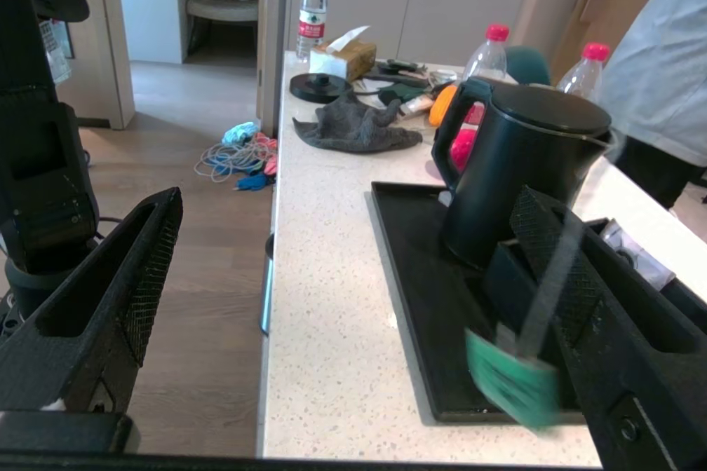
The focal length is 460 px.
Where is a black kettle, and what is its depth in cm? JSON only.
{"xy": [520, 169], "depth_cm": 46.1}
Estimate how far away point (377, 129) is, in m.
0.739
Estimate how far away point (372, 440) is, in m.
0.355
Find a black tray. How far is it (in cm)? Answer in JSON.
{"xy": [419, 296], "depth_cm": 48.9}
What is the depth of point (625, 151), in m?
1.079
